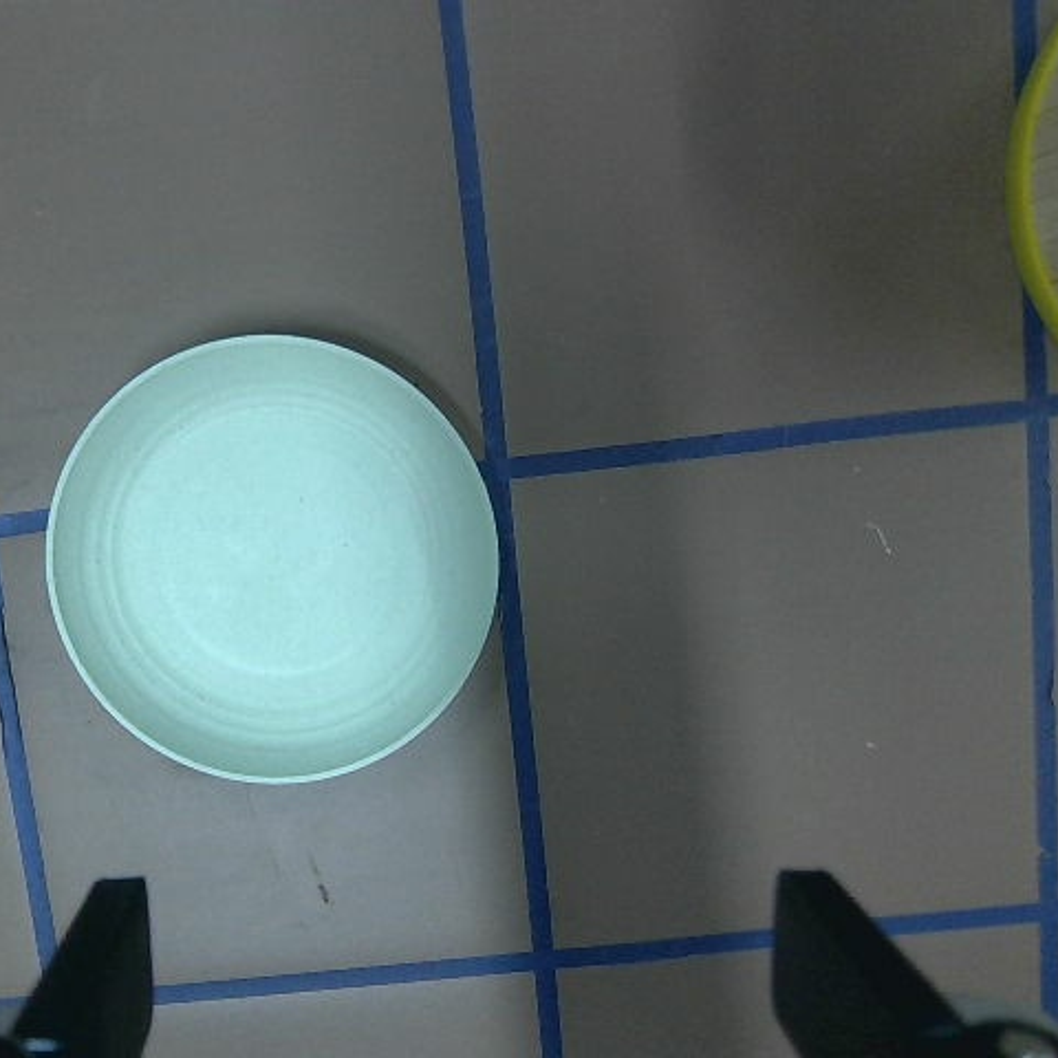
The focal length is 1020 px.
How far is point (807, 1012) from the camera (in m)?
0.14
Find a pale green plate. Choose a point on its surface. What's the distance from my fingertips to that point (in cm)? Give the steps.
Where the fingertips would meet: pixel (455, 898), depth ≈ 16.0 cm
Pale green plate: pixel (274, 538), depth ≈ 47.5 cm
Ahead = object depth - fingertip depth = 47.5 - 16.0 = 31.5 cm
Right of the fingertips ≈ -6.1 cm
Down from the fingertips ≈ -5.3 cm
Distance = sqrt(ahead^2 + right^2 + down^2) = sqrt(31.5^2 + (-6.1)^2 + (-5.3)^2) = 32.5 cm
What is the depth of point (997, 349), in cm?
45.6
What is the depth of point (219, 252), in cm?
46.2
